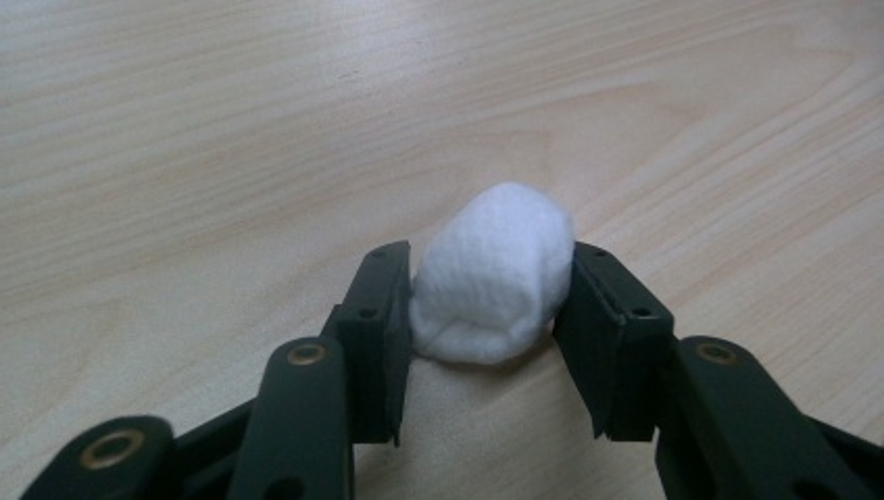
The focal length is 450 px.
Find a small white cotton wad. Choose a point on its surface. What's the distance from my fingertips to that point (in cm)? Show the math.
Where the fingertips would meet: at (480, 280), depth ≈ 11.4 cm
Small white cotton wad: at (493, 280), depth ≈ 8.4 cm
Ahead = object depth − fingertip depth = 8.4 − 11.4 = -3.0 cm
Right of the fingertips ≈ 0.0 cm
Down from the fingertips ≈ -0.2 cm
Distance = √(ahead² + right² + down²) = √((-3.0)² + 0.0² + (-0.2)²) = 3.0 cm
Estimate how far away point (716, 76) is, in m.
0.16
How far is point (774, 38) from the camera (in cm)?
17.3
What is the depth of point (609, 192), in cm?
13.5
